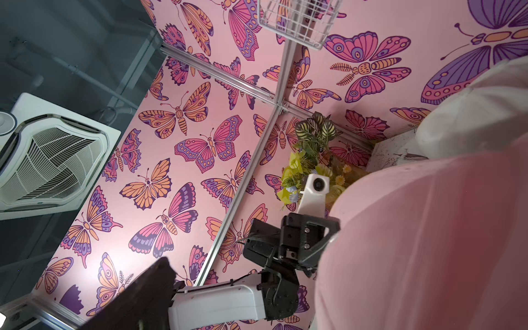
The lateral move that lines the hand up with the white cap at 472,113 is 25.9 centimeters to the right.
